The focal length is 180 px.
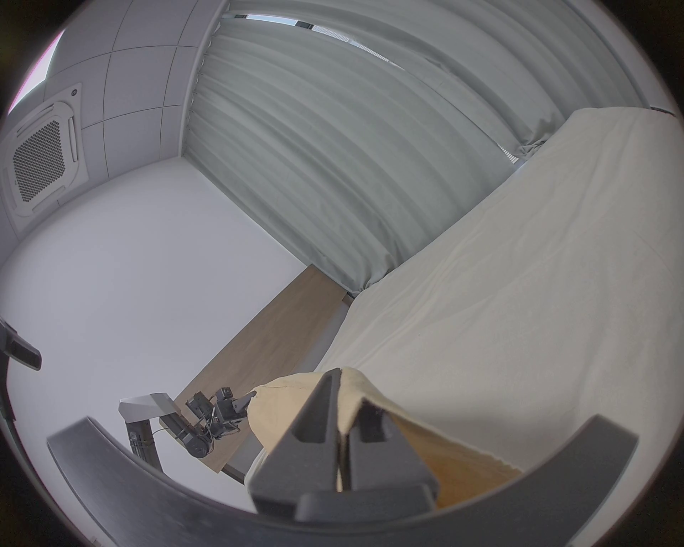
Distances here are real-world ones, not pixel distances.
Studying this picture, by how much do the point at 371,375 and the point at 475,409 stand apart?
1.233 feet

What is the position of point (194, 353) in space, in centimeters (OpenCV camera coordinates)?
(-82.3, 44.1, 81.5)

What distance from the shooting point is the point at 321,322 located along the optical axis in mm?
1293

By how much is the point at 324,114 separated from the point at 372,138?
12.83 inches

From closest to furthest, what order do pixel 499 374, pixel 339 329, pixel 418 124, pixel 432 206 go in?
pixel 499 374 < pixel 418 124 < pixel 432 206 < pixel 339 329

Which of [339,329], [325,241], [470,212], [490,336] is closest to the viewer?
[490,336]

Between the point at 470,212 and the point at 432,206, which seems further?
the point at 432,206

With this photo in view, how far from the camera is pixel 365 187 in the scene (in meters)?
1.046

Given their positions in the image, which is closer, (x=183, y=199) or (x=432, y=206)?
(x=432, y=206)

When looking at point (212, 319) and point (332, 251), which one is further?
point (332, 251)

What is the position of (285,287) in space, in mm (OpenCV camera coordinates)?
(-428, 100, 1382)

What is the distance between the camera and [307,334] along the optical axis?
1194 millimetres

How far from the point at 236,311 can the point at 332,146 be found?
1187mm

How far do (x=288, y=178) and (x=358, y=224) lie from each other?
0.620 m

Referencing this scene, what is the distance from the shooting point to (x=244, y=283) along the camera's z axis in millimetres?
1223

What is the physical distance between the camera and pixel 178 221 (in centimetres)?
116.0

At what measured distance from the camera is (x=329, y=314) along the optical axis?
1365 millimetres

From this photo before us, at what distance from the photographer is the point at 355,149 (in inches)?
36.95

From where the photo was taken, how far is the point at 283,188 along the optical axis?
4.210 ft

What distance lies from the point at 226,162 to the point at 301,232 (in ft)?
3.152

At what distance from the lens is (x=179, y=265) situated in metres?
1.016

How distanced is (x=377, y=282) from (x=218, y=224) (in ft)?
4.577

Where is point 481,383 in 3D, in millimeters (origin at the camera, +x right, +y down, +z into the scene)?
(250, 197, 252)
